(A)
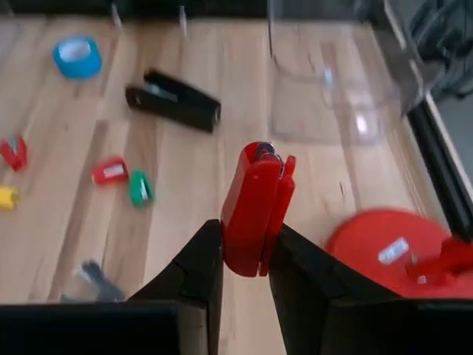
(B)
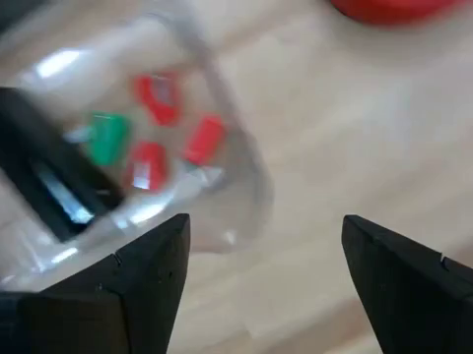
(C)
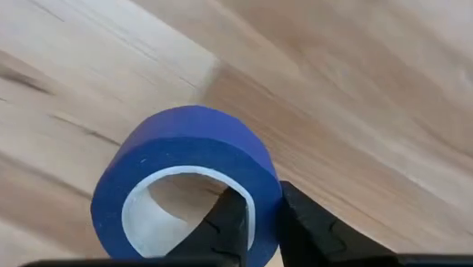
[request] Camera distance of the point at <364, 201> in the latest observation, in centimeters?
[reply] Roughly 13.6 centimetres from the viewpoint.
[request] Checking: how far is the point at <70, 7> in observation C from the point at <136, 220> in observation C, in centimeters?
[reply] Around 8.7 centimetres, point to point.
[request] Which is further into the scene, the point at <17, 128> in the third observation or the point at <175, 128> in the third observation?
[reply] The point at <17, 128> in the third observation is more distant.
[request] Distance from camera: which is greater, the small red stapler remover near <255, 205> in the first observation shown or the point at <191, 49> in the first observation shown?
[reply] Looks like the point at <191, 49> in the first observation shown.
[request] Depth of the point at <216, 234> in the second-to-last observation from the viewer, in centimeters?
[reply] About 26.6 centimetres from the camera.
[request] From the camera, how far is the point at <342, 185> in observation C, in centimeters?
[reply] Somewhere near 13.4 centimetres.
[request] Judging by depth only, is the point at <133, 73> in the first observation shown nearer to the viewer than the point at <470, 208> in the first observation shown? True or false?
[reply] False.
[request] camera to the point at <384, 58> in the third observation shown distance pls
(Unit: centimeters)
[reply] That's 11.4 centimetres.
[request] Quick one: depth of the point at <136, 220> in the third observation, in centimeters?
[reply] Maybe 10.7 centimetres.
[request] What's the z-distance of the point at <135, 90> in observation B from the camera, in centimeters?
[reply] Depth: 24.7 centimetres.
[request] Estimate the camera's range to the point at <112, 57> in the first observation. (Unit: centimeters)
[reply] Close to 46.8 centimetres.
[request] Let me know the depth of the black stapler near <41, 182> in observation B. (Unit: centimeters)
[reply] 23.3 centimetres or so.
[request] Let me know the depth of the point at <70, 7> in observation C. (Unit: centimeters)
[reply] It's roughly 11.6 centimetres from the lens.
